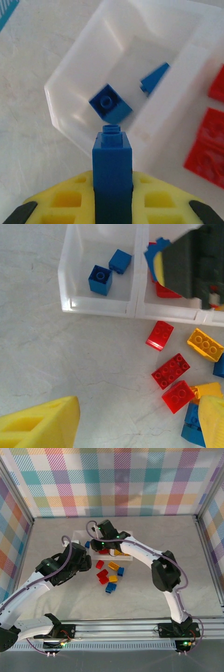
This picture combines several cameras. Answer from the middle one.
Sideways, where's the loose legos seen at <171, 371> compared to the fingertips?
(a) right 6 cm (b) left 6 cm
a
